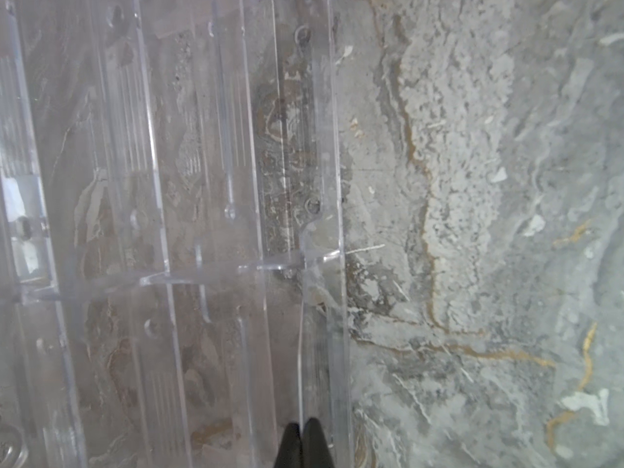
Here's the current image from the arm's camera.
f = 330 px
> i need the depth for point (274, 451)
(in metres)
0.158 metres, roughly.
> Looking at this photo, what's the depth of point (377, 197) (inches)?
I'd estimate 5.1 inches.
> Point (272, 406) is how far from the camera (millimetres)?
155 millimetres or so.
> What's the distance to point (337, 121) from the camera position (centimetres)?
Close to 13.2 centimetres.
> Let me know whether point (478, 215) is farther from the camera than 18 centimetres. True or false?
false
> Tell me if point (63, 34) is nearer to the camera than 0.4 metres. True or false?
true
